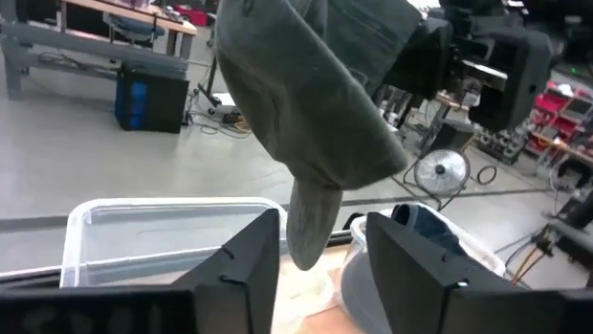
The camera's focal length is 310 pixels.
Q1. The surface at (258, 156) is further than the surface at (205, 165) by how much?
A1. 0.44 m.

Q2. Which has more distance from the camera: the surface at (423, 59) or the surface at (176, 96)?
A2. The surface at (176, 96).

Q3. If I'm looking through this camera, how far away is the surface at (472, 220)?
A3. 3.17 m.

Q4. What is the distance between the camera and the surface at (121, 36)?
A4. 3.01 m.

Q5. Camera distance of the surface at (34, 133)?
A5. 2.05 m.

